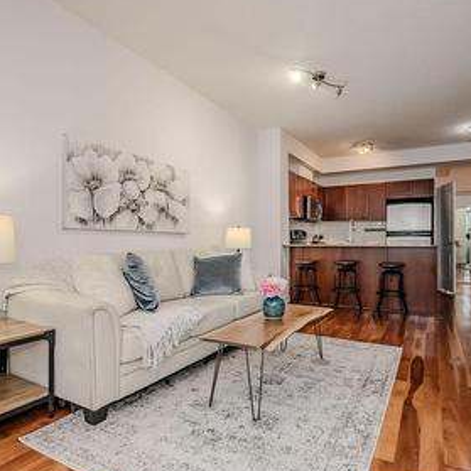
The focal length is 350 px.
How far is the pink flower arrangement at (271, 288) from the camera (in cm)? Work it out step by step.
Opposite edges: (258, 287), (287, 287)
Physical size ≈ 21.9 cm
Size in pixels = 287 − 258 = 29 px
Depth = focal length × physical size ÷ size in pixels = 350 × 21.9 ÷ 29 = 264.3 cm
